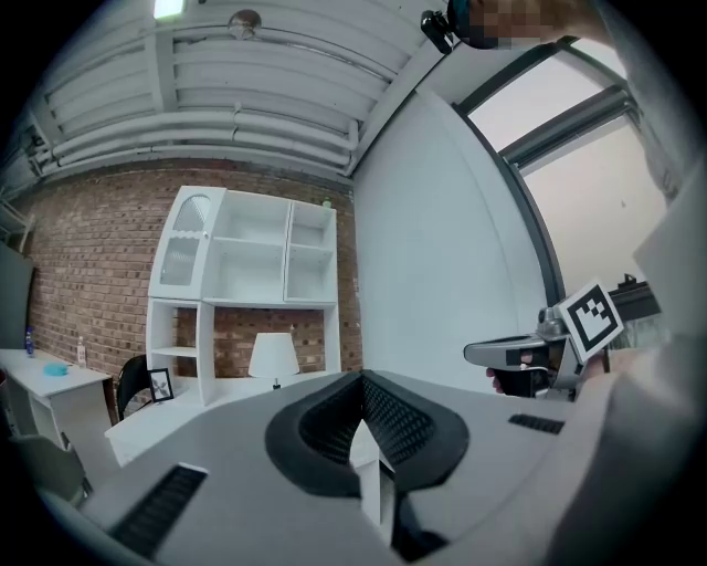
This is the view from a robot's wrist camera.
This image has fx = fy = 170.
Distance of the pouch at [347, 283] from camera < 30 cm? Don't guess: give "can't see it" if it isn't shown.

can't see it

I'd like to know how much farther the surface at [295, 173] is than the surface at [335, 216] from where the camera is. [centimetres] Tell me briefly.

Depth difference is 30.3 cm.

Find a lamp. Give the pixel, then the depth in centimetres. Don't guess: give "can't see it" if it isn't shown.

[272, 356], 57.8 cm

